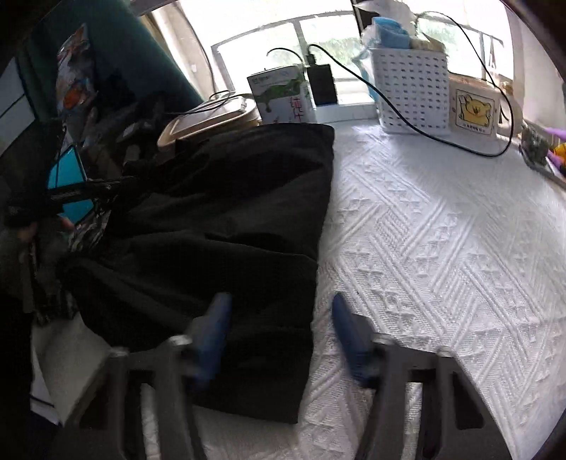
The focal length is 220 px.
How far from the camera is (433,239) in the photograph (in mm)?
127

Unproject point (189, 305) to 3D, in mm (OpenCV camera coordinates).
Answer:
(-56, 39, 123)

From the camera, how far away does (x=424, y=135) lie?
7.97 inches

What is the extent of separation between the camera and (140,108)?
1.052 ft

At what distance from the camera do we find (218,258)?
0.126 metres

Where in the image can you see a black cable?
(407, 123)

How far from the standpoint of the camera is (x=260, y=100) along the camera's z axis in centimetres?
22.6

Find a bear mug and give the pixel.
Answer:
(474,113)

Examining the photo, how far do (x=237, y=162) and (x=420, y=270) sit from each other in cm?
17.2

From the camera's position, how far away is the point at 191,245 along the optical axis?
0.131 m

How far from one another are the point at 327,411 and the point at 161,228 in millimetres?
184

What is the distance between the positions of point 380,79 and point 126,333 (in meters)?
0.346

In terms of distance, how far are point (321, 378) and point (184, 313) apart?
8.9 cm

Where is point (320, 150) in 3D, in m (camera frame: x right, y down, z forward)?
(0.039, -0.088, 0.195)

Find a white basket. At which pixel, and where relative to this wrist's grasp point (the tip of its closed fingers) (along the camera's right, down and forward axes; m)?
(410, 96), offset (0.151, -0.207, 0.047)

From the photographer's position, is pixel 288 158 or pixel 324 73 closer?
pixel 288 158

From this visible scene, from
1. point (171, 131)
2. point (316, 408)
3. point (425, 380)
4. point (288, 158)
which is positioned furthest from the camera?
point (171, 131)

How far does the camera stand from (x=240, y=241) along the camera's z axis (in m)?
0.139

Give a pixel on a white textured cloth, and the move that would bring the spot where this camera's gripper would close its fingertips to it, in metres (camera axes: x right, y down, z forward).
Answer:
(442,248), offset (0.111, -0.033, -0.009)

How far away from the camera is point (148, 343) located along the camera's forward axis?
114mm
